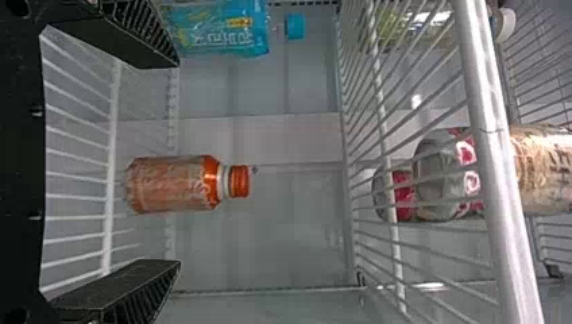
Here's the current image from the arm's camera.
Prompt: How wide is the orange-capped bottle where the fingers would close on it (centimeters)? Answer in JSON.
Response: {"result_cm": 5.7}

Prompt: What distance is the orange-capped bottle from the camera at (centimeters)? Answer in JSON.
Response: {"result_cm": 30.6}

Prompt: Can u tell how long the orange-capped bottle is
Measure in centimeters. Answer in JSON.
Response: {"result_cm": 12.9}

